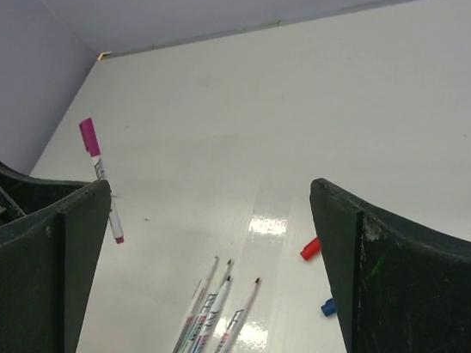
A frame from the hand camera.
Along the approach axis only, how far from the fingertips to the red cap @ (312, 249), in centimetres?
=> 6.6
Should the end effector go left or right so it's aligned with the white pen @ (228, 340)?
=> right
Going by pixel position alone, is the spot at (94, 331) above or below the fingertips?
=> below
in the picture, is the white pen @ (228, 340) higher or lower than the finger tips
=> lower
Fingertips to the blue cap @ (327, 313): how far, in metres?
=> 0.260
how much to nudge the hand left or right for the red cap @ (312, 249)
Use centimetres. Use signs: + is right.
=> 11.2
